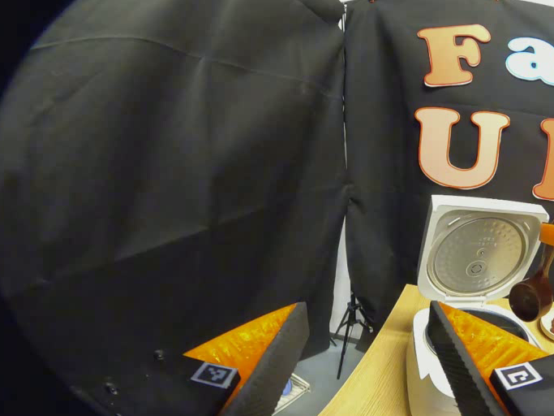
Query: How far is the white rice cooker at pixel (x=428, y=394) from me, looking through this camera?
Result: 8.8 in.
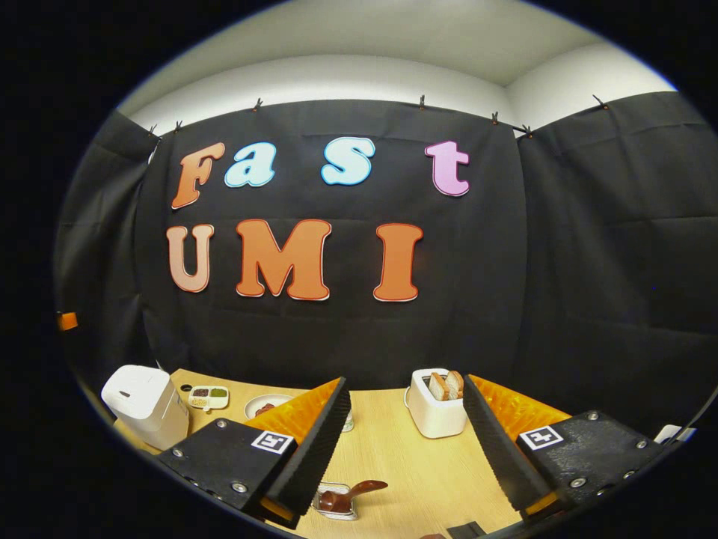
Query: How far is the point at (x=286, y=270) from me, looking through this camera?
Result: 33.0 in.
